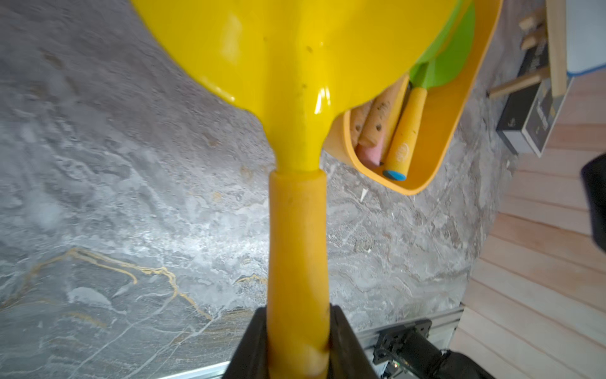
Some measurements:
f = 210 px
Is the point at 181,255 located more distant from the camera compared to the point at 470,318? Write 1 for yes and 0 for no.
0
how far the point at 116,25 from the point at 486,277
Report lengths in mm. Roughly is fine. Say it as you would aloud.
Eight hundred eighty millimetres
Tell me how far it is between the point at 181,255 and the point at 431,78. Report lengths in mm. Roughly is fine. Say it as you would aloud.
Three hundred sixteen millimetres
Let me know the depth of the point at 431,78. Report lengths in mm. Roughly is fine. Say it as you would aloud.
Two hundred forty-one millimetres
